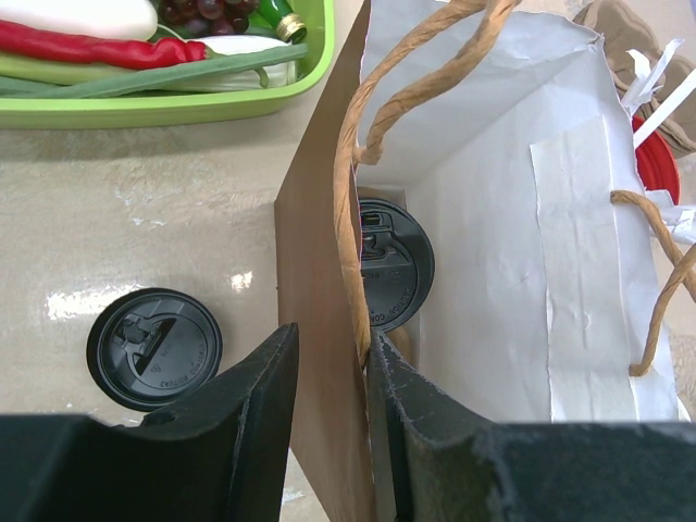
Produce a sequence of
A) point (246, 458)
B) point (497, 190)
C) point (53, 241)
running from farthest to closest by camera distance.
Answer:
point (53, 241) > point (497, 190) > point (246, 458)

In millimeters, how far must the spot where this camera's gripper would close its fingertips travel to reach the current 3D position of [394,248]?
133

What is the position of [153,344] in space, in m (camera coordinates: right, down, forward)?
(-0.157, 0.062, 0.329)

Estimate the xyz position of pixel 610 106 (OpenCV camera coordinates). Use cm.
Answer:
(12.3, -7.6, 20.2)

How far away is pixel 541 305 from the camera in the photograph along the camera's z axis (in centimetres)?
24.3

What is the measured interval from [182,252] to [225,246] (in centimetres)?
3.7

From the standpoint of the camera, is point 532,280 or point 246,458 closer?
point 246,458

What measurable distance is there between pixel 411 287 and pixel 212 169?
22.4cm

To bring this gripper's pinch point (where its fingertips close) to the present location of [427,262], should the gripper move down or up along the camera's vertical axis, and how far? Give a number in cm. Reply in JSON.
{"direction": "up", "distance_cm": 2.6}

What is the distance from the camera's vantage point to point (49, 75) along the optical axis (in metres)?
0.31

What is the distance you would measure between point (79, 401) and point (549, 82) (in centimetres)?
39.6

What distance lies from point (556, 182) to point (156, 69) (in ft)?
0.95

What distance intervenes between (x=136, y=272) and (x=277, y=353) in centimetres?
29.6

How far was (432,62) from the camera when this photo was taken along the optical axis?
0.661ft

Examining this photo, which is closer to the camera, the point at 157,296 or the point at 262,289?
the point at 157,296

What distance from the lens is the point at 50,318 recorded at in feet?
1.09

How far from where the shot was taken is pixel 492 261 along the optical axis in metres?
0.28

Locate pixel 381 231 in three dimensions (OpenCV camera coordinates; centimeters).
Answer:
(1.7, -2.1, 27.3)

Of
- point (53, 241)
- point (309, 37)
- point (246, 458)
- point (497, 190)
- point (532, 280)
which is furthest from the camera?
point (309, 37)

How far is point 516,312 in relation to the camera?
26.0 cm

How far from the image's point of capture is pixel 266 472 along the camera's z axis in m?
0.09

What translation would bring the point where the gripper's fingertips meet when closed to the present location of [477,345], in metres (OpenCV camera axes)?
(0.093, 0.031, 0.143)

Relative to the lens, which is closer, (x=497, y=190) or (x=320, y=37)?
(x=497, y=190)

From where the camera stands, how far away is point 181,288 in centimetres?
36.6

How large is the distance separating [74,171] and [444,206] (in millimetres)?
309

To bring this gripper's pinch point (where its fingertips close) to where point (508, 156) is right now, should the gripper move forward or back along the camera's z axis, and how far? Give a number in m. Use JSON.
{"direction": "forward", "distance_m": 0.108}

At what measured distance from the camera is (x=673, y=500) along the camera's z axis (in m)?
0.03
